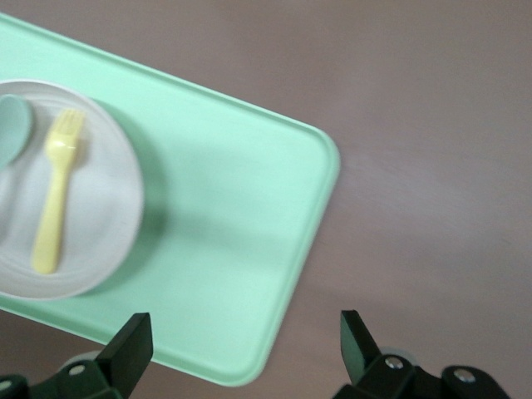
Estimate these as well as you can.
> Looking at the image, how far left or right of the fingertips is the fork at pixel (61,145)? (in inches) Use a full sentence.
Lining my fingers up with the fork at pixel (61,145) takes a sideways move of 6.9 inches to the left.
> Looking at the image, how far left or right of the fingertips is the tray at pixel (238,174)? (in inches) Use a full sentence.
Lining my fingers up with the tray at pixel (238,174) takes a sideways move of 0.6 inches to the left.
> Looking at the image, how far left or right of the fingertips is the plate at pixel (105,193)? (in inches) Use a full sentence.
Lining my fingers up with the plate at pixel (105,193) takes a sideways move of 5.6 inches to the left.
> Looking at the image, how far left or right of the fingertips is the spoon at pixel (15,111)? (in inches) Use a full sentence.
Lining my fingers up with the spoon at pixel (15,111) takes a sideways move of 8.4 inches to the left.
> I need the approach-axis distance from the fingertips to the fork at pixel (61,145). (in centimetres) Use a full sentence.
The remaining forward travel before the fingers are even with the fork at pixel (61,145) is 14.0 centimetres.
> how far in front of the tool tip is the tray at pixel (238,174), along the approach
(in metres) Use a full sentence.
The approach-axis offset between the TCP and the tray at pixel (238,174) is 0.146 metres.
